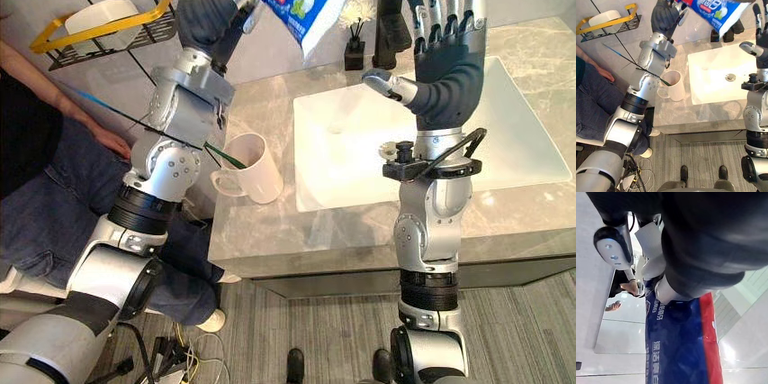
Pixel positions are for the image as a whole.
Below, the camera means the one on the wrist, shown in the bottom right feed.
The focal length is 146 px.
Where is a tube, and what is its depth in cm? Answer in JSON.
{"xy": [680, 347], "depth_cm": 9.1}
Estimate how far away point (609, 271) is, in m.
0.409
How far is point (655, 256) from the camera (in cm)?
12.2
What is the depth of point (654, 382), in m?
0.092
